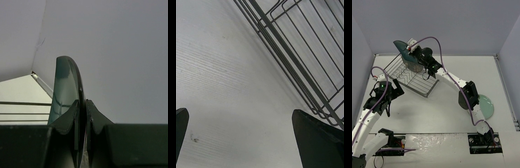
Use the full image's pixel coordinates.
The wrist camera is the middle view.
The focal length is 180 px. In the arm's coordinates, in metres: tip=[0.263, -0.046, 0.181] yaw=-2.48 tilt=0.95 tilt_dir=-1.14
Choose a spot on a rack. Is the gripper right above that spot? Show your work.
Rack: pixel (321, 70)
Spot straight below the gripper: (214, 104)
Error right in the image ≈ 0.216 m
Error up in the image ≈ 0.068 m
Image right, in the arm's axes = (cos(yaw), sin(yaw)) = (cos(-2.48), sin(-2.48)) = (-0.789, -0.614)
Image up, in the arm's axes = (-sin(yaw), cos(yaw)) = (0.614, -0.789)
Move = error right * image right + error up * image up = 0.216 * (-0.789, -0.614) + 0.068 * (0.614, -0.789) = (-0.129, -0.186) m
Goal = tip + move = (0.263, -0.046) + (-0.129, -0.186) = (0.134, -0.232) m
Length of the move = sqrt((-0.129)^2 + (-0.186)^2) = 0.226 m
Lined up (within 0.02 m)? 0.226 >= 0.02, so no
